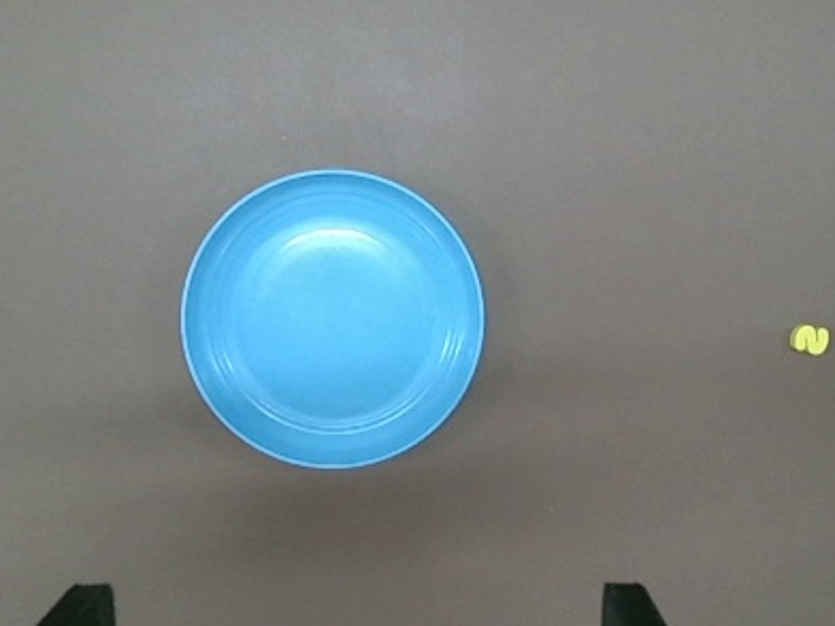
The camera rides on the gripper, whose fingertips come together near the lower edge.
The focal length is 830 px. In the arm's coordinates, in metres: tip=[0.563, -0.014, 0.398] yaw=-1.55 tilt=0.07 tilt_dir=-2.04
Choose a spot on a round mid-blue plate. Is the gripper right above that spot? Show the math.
Round mid-blue plate: at (333, 290)
Going straight down, the gripper lands at: (361, 312)
Offset right in the picture: about -0.019 m
Offset up in the picture: about 0.015 m
Picture right, in the arm's axes = (cos(yaw), sin(yaw)) = (cos(-1.55), sin(-1.55)) = (0.021, -1.000)
Picture up, in the arm's axes = (-sin(yaw), cos(yaw)) = (1.000, 0.021)
Move = offset right * picture right + offset up * picture up = -0.019 * (0.021, -1.000) + 0.015 * (1.000, 0.021) = (0.015, 0.019) m
Target = tip + move = (0.563, -0.014) + (0.015, 0.019) = (0.578, 0.005) m
Distance to move = sqrt(0.015^2 + 0.019^2) = 0.024 m
Lined up (within 0.02 m)? 0.024 >= 0.02, so no
